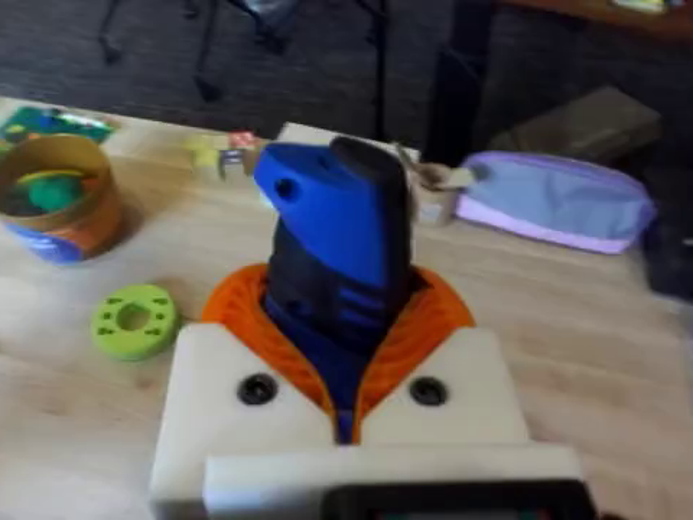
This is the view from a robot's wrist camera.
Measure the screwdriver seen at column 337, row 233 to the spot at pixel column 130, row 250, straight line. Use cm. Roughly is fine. 58 cm
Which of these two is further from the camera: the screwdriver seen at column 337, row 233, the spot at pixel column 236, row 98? the spot at pixel column 236, row 98
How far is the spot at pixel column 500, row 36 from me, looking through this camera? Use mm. 2638 mm
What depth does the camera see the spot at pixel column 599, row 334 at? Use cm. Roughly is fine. 62 cm
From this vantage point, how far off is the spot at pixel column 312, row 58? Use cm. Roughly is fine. 258 cm
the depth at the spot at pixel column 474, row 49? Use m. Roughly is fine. 1.47 m
